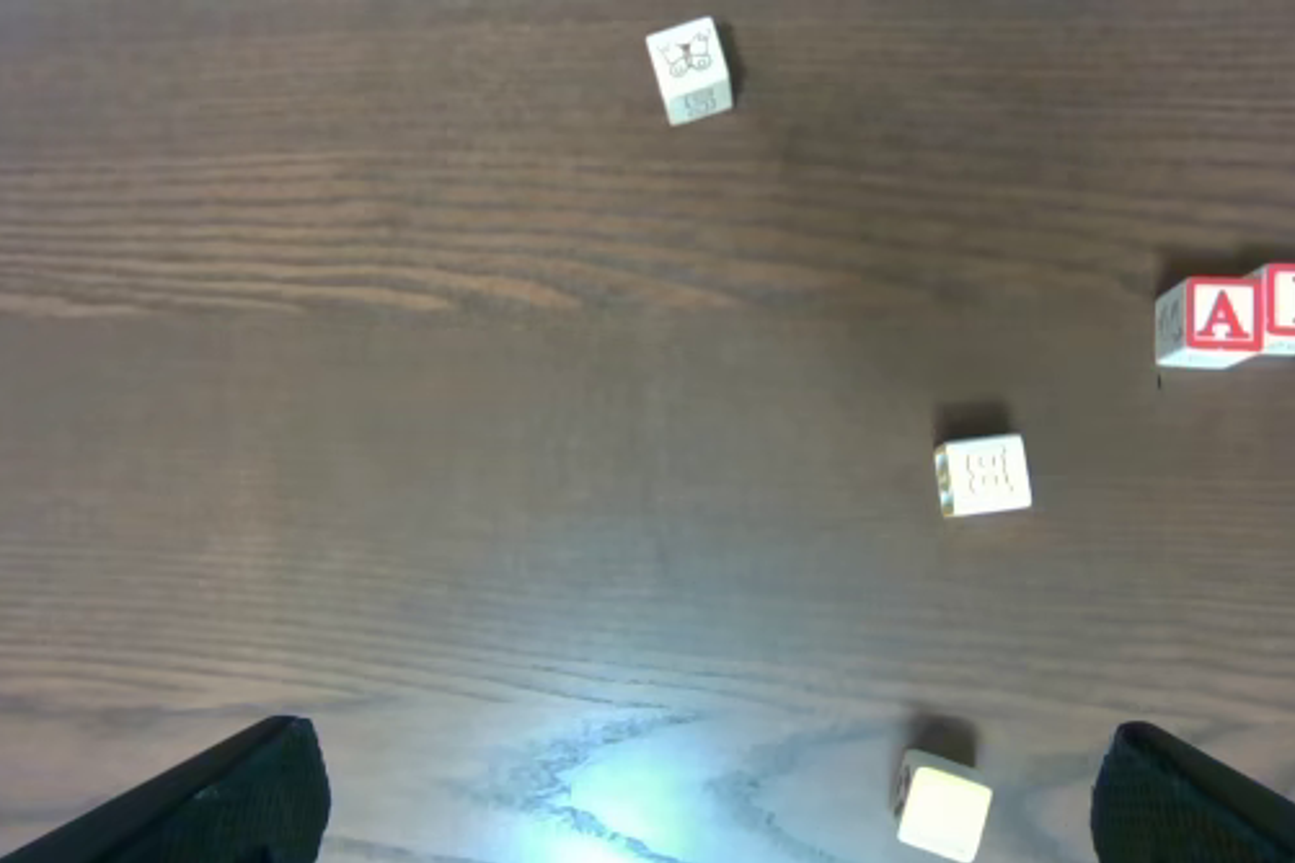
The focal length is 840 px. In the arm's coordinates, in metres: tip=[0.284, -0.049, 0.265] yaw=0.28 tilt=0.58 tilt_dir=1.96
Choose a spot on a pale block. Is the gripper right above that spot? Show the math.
Pale block: at (947, 802)
Spot straight below the gripper: (746, 617)
Error right in the image ≈ 0.078 m
Error up in the image ≈ -0.068 m
Image right, in the arm's axes = (cos(yaw), sin(yaw)) = (cos(0.28), sin(0.28)) = (0.961, 0.276)
Image up, in the arm's axes = (-sin(yaw), cos(yaw)) = (-0.276, 0.961)
Move = error right × image right + error up × image up = 0.078 × (0.961, 0.276) + (-0.068) × (-0.276, 0.961) = (0.094, -0.044) m
Target = tip + move = (0.284, -0.049) + (0.094, -0.044) = (0.378, -0.093) m
Distance to move = √(0.094² + (-0.044)²) = 0.104 m
Lined up (within 0.02 m)? 0.104 ≥ 0.02, so no
